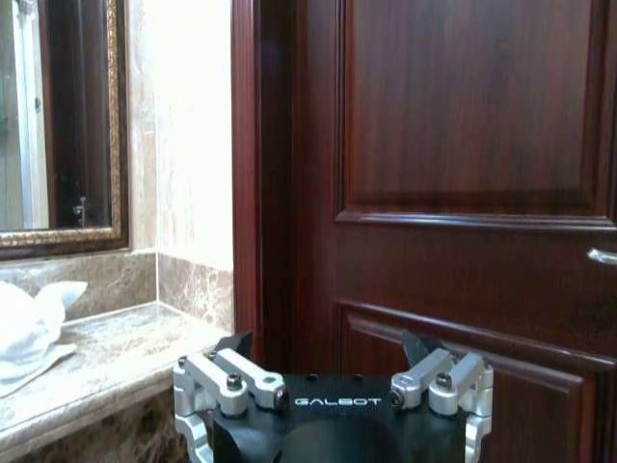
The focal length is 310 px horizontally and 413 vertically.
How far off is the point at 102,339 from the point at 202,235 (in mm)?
282

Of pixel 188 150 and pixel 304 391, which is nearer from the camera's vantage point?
pixel 304 391

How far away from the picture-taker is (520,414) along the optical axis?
46.5 centimetres

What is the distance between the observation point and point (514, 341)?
0.475 metres

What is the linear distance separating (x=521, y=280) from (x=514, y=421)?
159mm

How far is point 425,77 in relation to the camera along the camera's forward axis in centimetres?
53.9

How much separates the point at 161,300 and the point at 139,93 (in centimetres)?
45.4

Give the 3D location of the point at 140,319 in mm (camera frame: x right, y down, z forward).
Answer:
(-441, 157, 808)

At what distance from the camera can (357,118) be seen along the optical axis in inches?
24.67

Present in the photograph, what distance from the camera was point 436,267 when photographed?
55.1 cm

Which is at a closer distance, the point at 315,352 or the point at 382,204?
the point at 382,204

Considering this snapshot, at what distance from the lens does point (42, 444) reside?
17.90 inches

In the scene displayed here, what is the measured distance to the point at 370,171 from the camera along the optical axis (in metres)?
0.615

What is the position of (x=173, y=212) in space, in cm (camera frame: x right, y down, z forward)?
(-41.7, -5.9, 94.7)

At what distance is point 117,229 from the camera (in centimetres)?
85.1

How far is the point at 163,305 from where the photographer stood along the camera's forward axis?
0.915m

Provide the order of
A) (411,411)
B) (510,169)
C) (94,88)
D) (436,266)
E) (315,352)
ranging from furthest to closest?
1. (94,88)
2. (315,352)
3. (436,266)
4. (510,169)
5. (411,411)

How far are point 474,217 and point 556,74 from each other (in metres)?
0.182

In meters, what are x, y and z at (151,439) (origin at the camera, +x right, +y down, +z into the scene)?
(-0.294, 0.278, 0.577)

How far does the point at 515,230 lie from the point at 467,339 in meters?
0.152

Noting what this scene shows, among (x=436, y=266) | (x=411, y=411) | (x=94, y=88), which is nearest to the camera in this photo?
(x=411, y=411)

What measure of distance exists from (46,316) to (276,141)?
0.508 m
